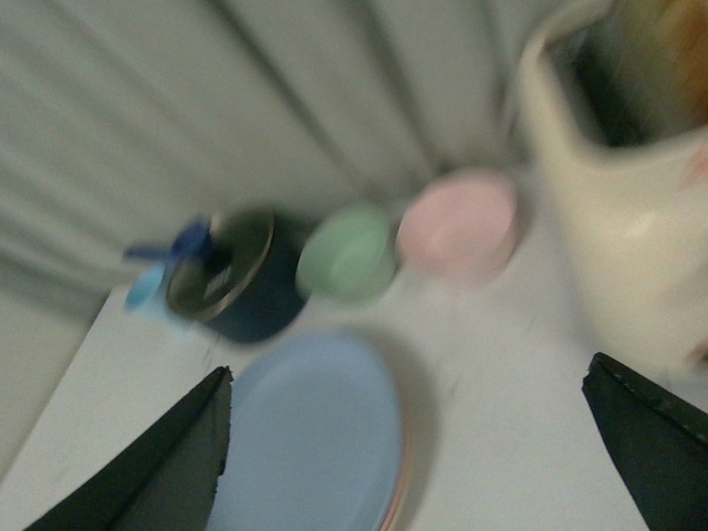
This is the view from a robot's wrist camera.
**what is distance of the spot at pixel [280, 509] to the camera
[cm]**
39.4cm.

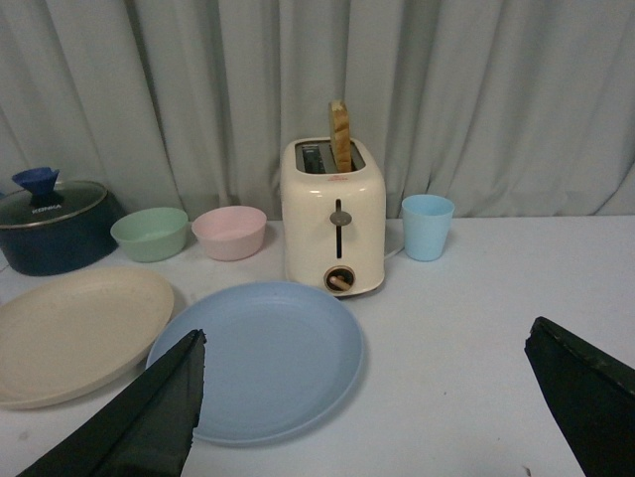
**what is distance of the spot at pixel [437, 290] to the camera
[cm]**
54.5cm.

